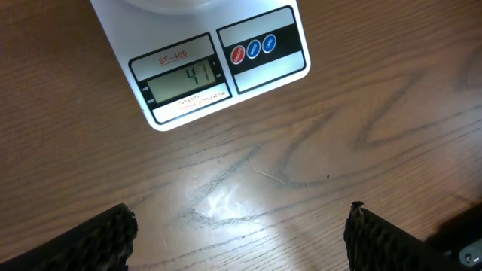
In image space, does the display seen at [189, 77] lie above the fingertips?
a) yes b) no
a)

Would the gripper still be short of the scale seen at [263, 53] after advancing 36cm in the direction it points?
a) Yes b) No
b)

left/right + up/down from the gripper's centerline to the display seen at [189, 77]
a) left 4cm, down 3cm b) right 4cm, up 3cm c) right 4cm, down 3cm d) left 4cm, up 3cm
d)

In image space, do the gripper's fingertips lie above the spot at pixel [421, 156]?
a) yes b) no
b)

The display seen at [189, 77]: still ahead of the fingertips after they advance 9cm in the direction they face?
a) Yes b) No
a)

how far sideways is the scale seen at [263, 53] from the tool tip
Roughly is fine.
right 2cm

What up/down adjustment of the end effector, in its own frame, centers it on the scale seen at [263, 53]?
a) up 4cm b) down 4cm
a)

